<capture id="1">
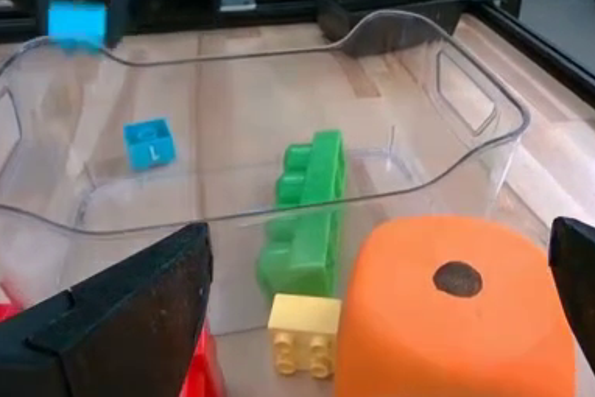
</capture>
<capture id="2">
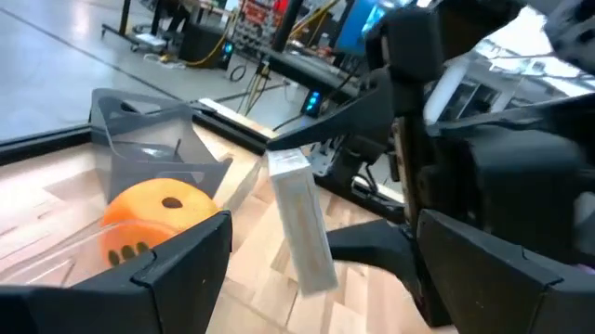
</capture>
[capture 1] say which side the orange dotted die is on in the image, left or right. right
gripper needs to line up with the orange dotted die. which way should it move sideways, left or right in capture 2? left
